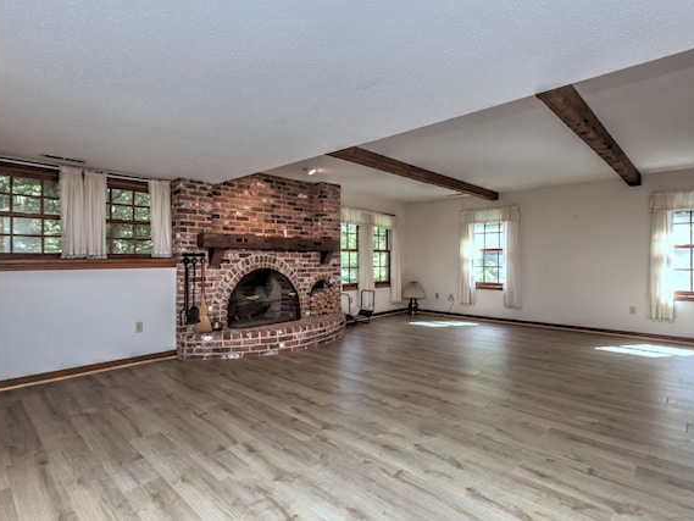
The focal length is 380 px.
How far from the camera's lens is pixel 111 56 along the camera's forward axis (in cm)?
187

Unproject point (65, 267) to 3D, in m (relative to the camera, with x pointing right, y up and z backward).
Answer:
(-2.94, -0.08, -3.88)

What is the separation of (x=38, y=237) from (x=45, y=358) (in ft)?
4.06

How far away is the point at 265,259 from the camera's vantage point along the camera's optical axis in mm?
5438

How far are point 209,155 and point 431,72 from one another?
7.80ft

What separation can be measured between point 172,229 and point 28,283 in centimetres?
156

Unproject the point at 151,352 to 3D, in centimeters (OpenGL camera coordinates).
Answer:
(-235, -110, -452)

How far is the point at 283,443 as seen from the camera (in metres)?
2.49

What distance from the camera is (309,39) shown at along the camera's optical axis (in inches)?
69.2

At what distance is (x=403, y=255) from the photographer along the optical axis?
8.54m

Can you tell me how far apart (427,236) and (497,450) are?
6.19 metres

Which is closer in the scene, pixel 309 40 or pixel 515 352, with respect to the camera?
pixel 309 40

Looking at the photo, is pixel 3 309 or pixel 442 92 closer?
pixel 442 92

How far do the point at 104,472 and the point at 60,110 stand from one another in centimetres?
234

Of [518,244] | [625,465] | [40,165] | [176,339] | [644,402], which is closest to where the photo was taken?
[625,465]

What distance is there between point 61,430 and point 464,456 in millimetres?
2784

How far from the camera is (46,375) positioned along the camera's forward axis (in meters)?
3.78

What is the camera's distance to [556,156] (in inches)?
186

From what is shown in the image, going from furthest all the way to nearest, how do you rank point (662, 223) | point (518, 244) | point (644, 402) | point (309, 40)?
point (518, 244)
point (662, 223)
point (644, 402)
point (309, 40)

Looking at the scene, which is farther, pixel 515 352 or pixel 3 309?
pixel 515 352

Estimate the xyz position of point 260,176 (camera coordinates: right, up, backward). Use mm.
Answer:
(-1261, 1220, -5486)

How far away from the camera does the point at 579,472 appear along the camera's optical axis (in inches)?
85.5

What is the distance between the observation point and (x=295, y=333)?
4.98m
